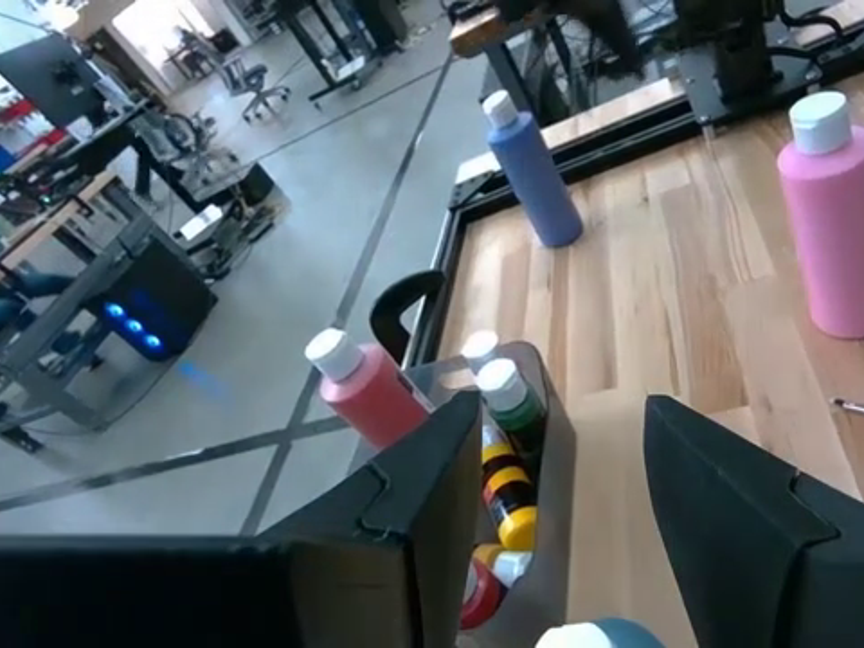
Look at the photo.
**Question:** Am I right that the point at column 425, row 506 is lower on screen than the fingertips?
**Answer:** Yes.

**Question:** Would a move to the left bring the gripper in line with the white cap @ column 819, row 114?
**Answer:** no

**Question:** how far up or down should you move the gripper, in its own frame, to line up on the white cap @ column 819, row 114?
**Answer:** The vertical component of the white cap @ column 819, row 114's offset from the gripper axis, in the wrist image, is 5.8 cm up.

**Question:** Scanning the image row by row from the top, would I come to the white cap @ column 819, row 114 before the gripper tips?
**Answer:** Yes.

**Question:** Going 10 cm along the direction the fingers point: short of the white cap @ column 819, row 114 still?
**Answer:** yes

